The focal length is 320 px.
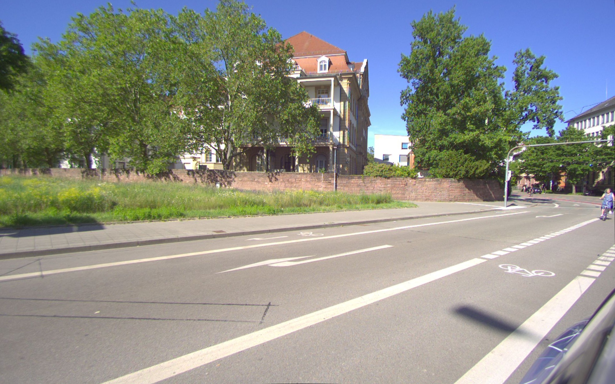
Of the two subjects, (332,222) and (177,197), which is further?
(177,197)

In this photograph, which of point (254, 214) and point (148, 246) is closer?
point (148, 246)

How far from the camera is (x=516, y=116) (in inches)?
1285

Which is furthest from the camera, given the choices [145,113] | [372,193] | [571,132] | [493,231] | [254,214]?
[571,132]

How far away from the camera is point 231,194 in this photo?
1847 centimetres

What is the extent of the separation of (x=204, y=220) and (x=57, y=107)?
118 feet

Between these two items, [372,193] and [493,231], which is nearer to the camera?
[493,231]

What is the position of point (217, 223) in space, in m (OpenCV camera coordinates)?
(-3.01, 1.18, 11.17)

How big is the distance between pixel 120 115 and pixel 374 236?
122 feet

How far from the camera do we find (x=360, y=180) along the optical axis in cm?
2997

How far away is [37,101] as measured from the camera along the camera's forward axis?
34436 millimetres

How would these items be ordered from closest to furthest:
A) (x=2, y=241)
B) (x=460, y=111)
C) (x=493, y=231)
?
(x=2, y=241) → (x=493, y=231) → (x=460, y=111)

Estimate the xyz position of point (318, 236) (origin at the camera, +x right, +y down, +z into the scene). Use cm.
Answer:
(47, 144, 991)

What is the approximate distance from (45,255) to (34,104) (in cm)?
3833

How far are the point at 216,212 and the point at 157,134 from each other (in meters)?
19.2

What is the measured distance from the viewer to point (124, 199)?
39.6 ft

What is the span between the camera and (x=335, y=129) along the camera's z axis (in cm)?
4253

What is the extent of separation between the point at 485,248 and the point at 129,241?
8.91 m

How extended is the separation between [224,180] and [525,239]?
1082 inches

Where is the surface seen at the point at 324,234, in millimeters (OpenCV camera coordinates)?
(699, 1434, 10362)

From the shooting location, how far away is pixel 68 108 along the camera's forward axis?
3075 cm

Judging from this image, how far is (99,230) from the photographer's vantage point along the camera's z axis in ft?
29.3

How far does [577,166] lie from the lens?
71146 millimetres
